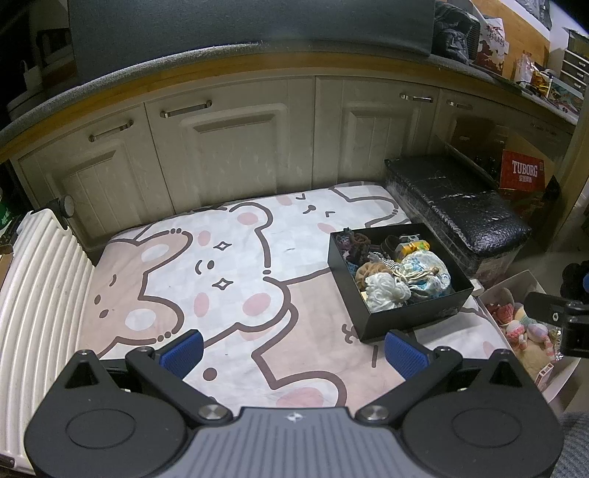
Question: How much further from the camera does the mat at [228, 271] appear to be than point [286, 388]? Tell me briefly.
Answer: I'd say 5.9 inches.

Question: what's the real distance point [250, 275] to the mat at [228, 271]
Tell me briefly.
Answer: Close to 1.7 inches.

Question: how far point [332, 291] from point [286, 388]
Tell me briefly.
Answer: About 7.2 inches, straight-line.

Question: distance camera point [332, 291]
Tell me briefly.
Answer: It's 18.0 inches away.

Question: Tell me how far it is between point [140, 353] and point [242, 297]. Tell me briefly.
Answer: It's about 14.4 inches.

Question: Now determine: point [323, 214] or point [250, 275], which is farther from the camera? Tell me briefly.
Answer: The farther one is point [323, 214].

